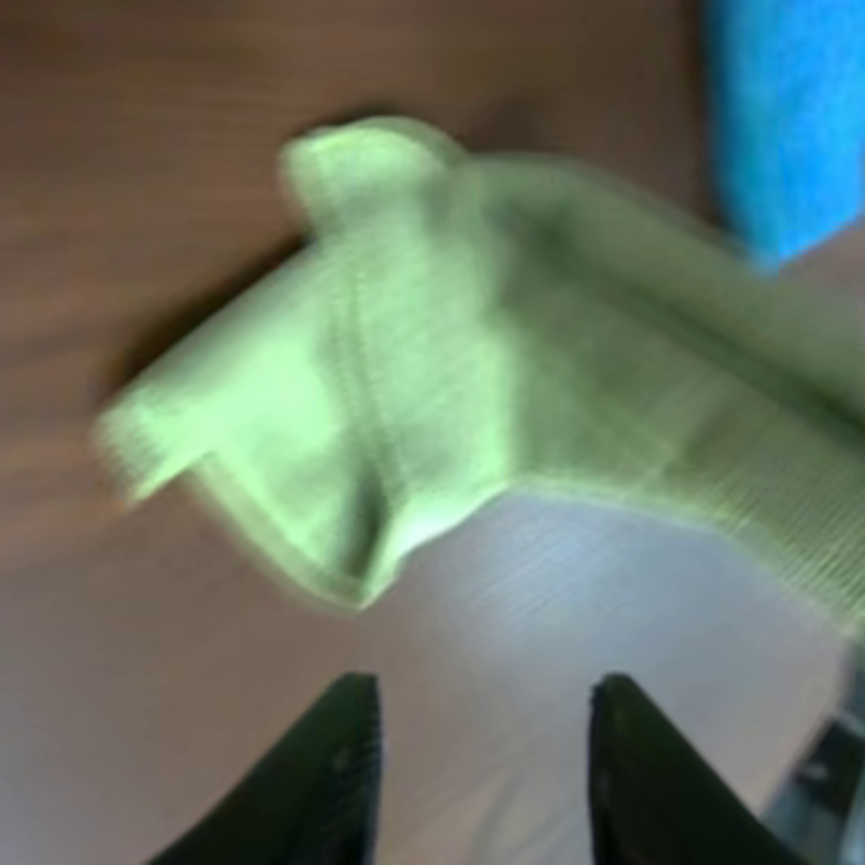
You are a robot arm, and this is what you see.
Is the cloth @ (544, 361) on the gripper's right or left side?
right
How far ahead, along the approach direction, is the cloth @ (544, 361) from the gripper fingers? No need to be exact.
about 17 cm
